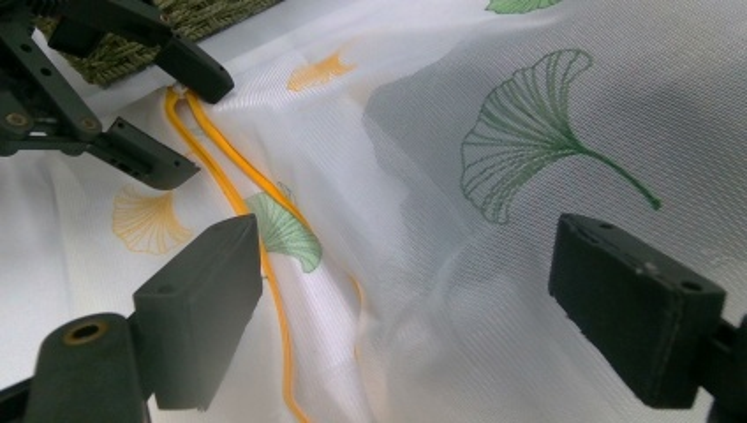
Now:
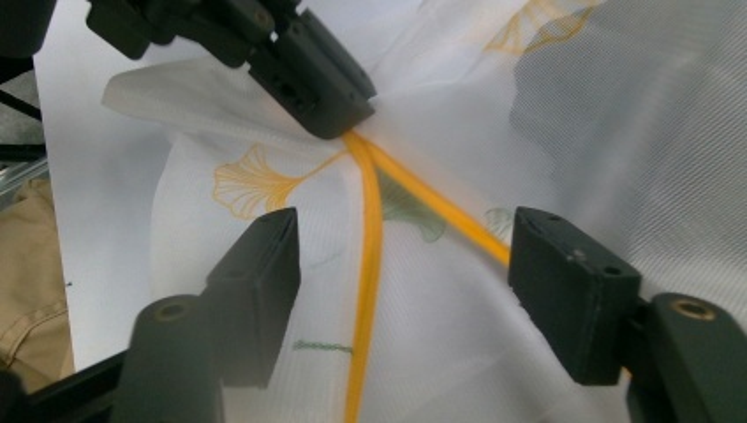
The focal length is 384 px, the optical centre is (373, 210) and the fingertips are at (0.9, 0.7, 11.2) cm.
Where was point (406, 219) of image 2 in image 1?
[285, 251]
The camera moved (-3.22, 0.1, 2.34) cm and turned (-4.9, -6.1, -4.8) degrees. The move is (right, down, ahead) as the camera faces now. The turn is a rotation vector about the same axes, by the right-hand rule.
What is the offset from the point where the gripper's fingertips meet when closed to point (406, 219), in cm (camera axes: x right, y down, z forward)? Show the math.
Match in image 1: (285, 251)
Lens distortion: small
Corrected for the turn = (285, 251) rotated by (4.9, 6.1, 4.8) degrees = (326, 212)
Shift in x = 326 - 406 = -80 px
Pixels from centre = 326 - 373 = -47 px
Depth = (focal length * move right - pixels from centre * move ahead) / shift = (384 * (-3.22) - (-47) * 2.34) / (-80) = (-1236.48 - (-109.98)) / (-80) = -1126.5 / (-80) = 14.1 cm
Right of the camera = (x - centre x) * depth / focal length = (406 - 373) * 14.1 / 384 = 1.2 cm
Down from the camera = (y - centre y) * depth / focal length = (219 - 210) * 14.1 / 384 = 0.3 cm
Offset = (right, down, depth) - fingertips = (1.2, 0.3, 14.1) - (0.9, 0.7, 11.2) = (0.3, -0.4, 2.9) cm
Between the fingers? no
